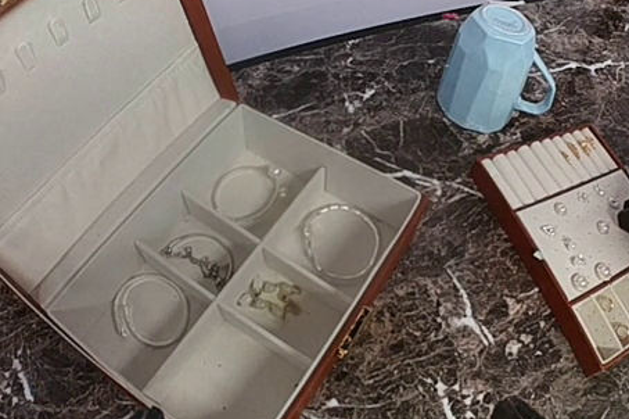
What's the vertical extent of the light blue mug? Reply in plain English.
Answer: I'd say 0.111 meters.
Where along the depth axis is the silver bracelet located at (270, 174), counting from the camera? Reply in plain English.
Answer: I'd say 0.407 meters.
